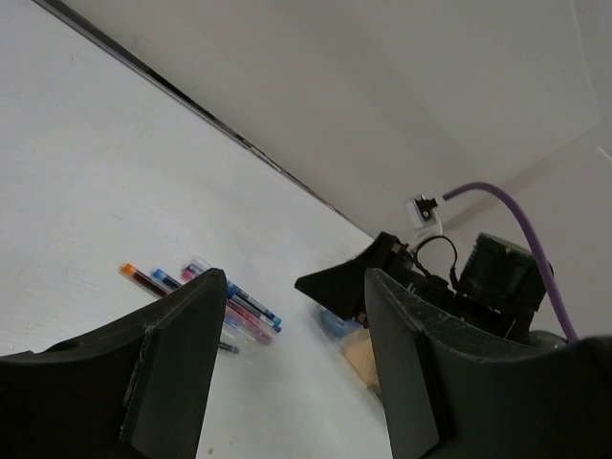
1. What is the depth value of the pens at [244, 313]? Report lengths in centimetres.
45.3
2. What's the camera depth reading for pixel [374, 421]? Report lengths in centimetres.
54.6
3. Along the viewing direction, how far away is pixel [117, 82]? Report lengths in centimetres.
51.5
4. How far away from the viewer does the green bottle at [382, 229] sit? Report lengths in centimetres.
not in view
